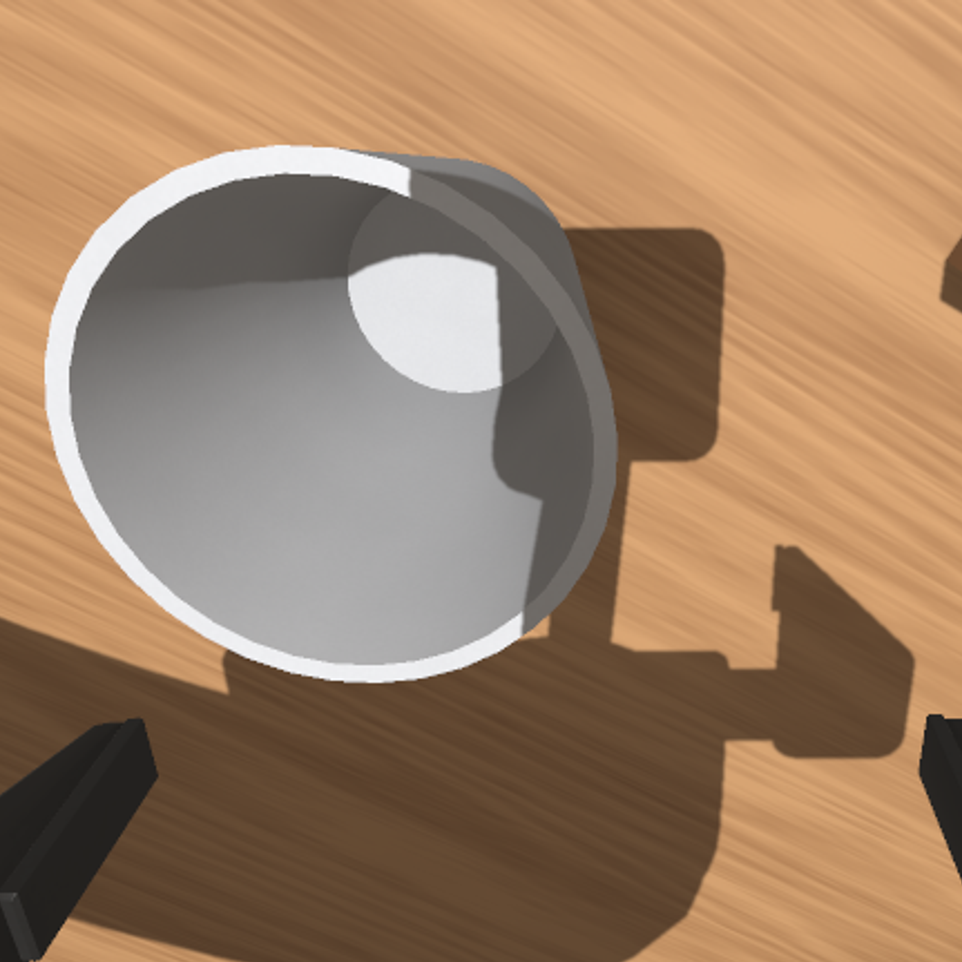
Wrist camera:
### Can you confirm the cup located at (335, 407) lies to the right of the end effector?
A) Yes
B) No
B

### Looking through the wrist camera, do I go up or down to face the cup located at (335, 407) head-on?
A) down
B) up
B

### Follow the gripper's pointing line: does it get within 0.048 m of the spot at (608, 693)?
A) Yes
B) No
B

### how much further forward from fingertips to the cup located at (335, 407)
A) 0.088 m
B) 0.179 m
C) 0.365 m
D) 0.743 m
A

